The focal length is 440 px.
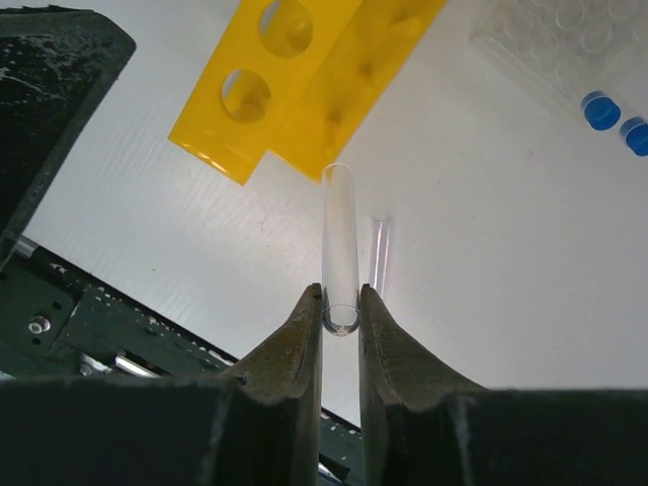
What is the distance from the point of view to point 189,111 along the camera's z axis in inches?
7.38

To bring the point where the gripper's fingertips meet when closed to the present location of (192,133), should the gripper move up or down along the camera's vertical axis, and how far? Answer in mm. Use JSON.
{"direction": "up", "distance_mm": 64}

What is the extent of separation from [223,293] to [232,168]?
6.05 inches

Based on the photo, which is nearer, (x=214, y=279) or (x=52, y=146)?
(x=52, y=146)

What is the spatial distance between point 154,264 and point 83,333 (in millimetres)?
86

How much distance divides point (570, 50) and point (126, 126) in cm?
27.4

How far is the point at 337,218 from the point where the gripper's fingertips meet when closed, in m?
0.026

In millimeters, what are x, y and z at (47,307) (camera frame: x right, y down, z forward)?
(-201, 47, 326)

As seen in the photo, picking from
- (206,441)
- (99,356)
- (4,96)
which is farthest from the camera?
(99,356)

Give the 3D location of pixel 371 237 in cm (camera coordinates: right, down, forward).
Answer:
(3.3, -0.4, 30.5)

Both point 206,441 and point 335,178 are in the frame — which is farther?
point 335,178

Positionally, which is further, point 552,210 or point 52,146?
point 552,210

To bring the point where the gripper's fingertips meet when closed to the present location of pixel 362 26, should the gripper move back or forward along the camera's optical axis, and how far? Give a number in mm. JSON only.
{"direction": "forward", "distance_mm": 87}

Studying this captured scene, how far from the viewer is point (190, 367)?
353 mm

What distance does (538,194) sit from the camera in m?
0.288

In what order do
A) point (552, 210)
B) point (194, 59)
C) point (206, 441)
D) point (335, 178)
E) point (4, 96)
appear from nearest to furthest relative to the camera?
1. point (206, 441)
2. point (4, 96)
3. point (335, 178)
4. point (194, 59)
5. point (552, 210)

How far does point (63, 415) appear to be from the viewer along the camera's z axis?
3.3cm

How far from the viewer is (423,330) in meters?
0.337

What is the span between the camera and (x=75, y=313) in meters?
0.335

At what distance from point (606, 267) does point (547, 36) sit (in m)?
0.172

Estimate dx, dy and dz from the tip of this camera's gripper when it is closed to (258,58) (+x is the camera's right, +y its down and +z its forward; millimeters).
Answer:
(-33, -91, 28)

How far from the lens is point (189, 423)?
0.032 m

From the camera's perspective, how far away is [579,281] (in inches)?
12.39

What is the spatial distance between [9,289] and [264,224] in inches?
7.47

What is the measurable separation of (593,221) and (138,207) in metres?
0.315

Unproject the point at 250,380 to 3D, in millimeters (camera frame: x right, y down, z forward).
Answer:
(-12, 23, 73)

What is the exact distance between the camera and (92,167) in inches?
11.52
